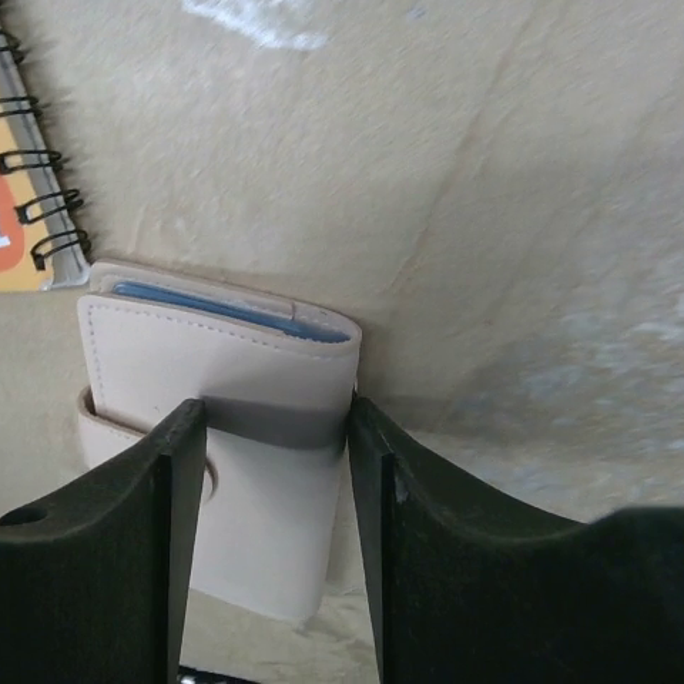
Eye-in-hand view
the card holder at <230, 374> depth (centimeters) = 14.3
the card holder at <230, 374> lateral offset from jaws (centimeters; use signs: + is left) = 1.2
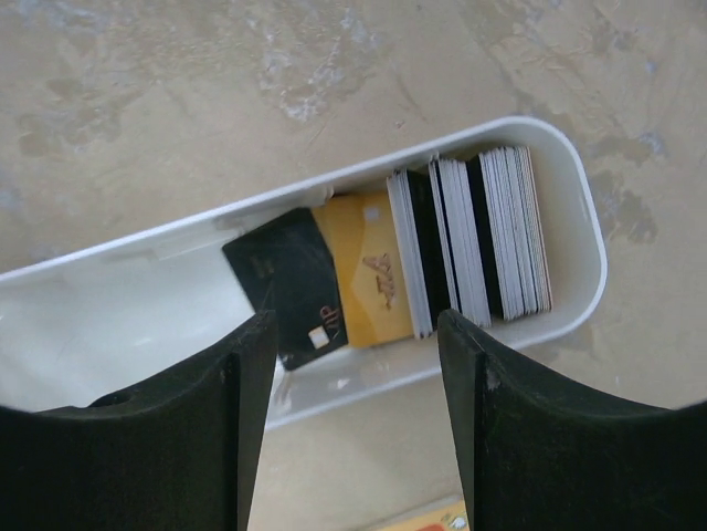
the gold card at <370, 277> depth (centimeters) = 25.4
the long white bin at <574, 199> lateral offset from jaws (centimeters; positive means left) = -10.6
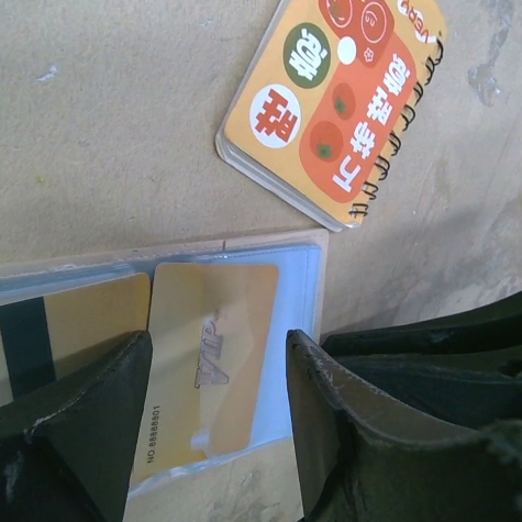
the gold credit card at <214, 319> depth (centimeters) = 17.1
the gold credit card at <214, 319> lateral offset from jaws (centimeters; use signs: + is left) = 0.2
